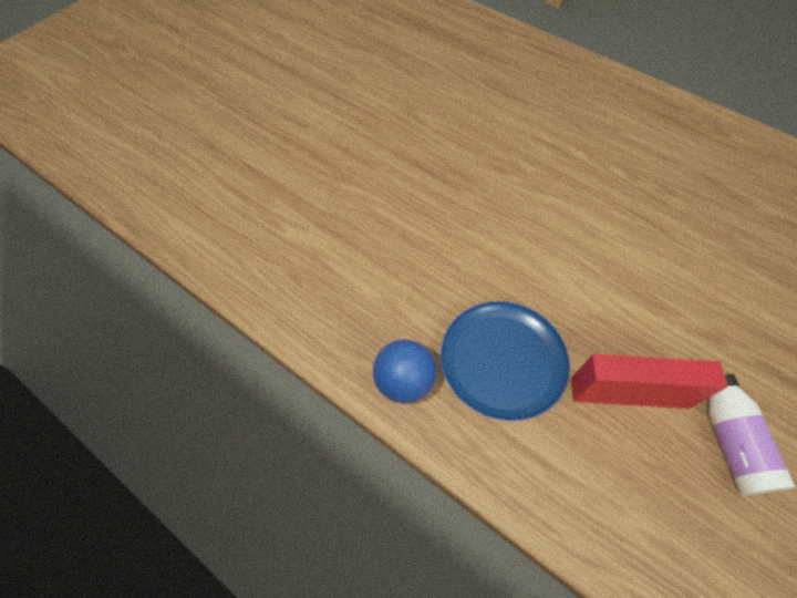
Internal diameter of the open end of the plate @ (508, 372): 0.138 m
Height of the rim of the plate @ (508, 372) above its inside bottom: 0.011 m
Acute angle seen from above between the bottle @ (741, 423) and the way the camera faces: 6 deg
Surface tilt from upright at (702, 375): 90 deg
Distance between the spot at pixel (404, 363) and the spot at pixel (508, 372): 0.133 m
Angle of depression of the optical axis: 61 deg
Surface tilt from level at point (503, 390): 0 deg
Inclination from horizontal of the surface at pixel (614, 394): 90 deg
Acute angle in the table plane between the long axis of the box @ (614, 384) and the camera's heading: 87 deg
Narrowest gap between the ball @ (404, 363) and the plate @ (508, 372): 0.013 m
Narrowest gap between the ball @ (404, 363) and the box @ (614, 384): 0.150 m
